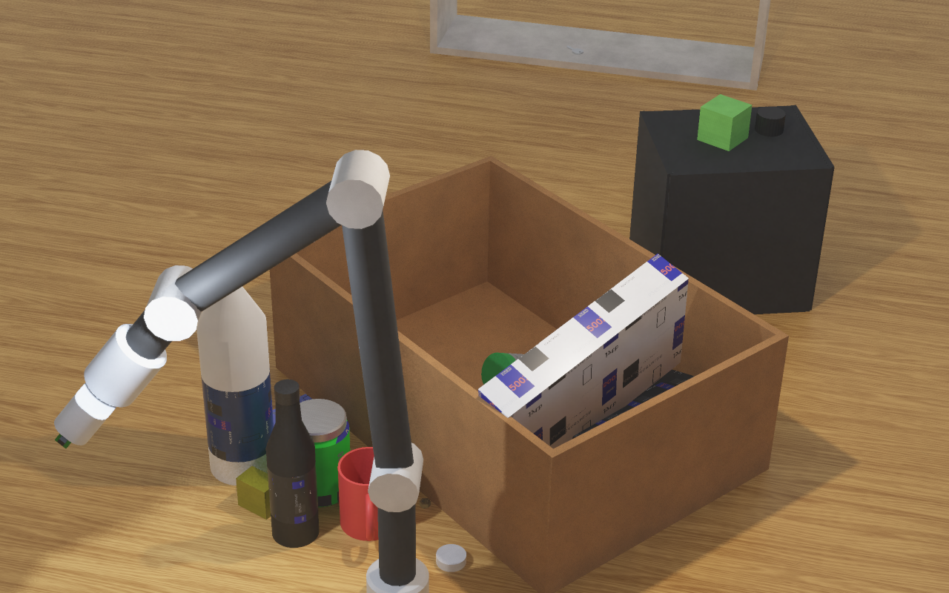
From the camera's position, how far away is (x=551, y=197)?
2.316 metres

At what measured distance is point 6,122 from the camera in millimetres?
2957

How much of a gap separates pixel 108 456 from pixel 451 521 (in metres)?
0.481

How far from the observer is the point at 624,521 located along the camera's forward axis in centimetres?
198.1

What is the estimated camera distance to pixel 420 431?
204.7 cm

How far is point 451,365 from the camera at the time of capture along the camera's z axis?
233.5cm

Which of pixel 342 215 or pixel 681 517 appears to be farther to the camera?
pixel 681 517

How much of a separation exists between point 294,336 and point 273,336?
64 millimetres

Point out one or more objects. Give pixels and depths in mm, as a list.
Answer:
- box (597, 356): 1947 mm
- cap (451, 557): 1982 mm

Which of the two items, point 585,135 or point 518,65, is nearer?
point 585,135

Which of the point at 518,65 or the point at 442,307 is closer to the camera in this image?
the point at 442,307

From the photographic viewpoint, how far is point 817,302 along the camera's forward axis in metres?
2.495

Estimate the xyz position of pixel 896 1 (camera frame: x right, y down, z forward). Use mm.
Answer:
(925, -646, 3494)

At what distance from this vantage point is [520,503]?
191.3 cm

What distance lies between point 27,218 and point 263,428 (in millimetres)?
819

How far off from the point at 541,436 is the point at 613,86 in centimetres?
129.9

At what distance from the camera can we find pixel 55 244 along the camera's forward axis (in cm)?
260.4

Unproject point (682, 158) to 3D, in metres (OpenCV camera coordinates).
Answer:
(0.307, -0.203, 2.351)
